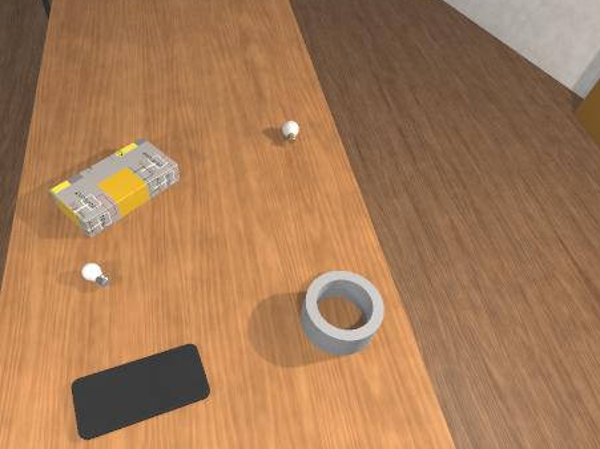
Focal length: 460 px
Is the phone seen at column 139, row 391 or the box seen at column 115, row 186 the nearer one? the phone
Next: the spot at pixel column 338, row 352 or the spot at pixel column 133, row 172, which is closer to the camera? the spot at pixel column 338, row 352
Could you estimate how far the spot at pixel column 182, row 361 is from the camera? roughly 56.5 centimeters
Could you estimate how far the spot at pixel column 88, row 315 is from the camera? roughly 59.6 centimeters
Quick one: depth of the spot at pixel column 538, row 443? roughly 130.9 centimeters
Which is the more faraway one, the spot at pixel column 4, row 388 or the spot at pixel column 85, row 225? the spot at pixel column 85, row 225
